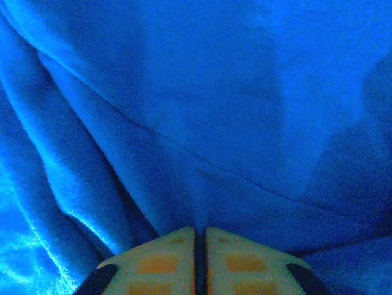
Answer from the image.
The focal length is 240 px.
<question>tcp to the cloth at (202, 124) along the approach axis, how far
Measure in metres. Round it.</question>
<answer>about 0.01 metres</answer>
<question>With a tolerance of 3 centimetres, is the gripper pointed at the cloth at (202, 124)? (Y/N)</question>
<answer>N</answer>
